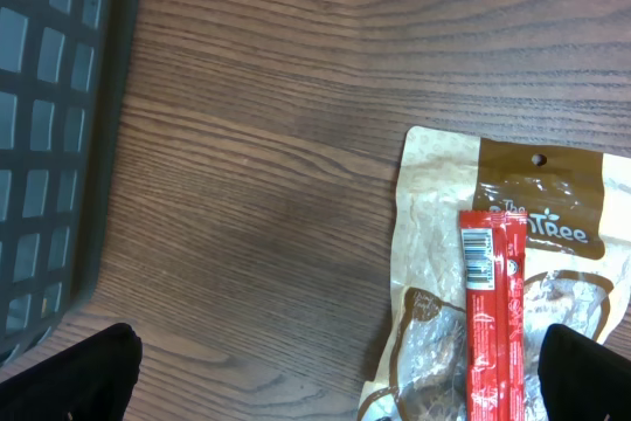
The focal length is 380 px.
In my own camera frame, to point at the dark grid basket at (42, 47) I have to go up.
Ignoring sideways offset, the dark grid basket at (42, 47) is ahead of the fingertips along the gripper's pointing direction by 0.131 m.
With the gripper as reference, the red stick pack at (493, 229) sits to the right.
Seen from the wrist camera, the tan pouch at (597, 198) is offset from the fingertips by 0.149 m to the right.
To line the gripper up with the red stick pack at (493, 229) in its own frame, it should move 0.087 m to the right and 0.026 m down.
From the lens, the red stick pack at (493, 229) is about 0.203 m away.
